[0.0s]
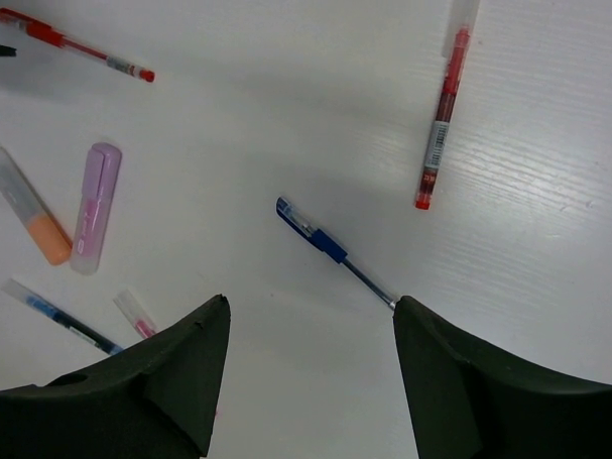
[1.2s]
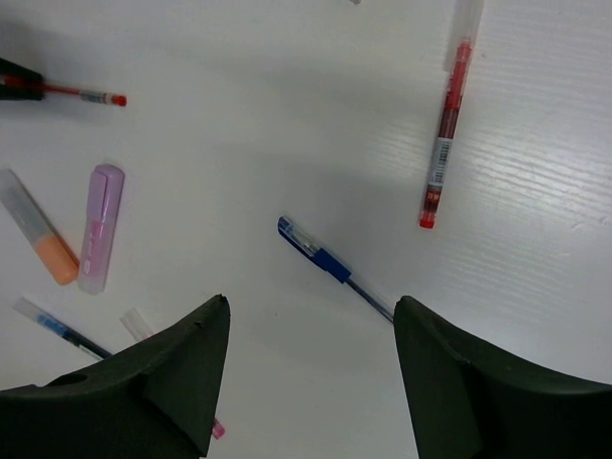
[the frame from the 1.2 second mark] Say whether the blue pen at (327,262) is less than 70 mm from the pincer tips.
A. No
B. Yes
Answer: A.
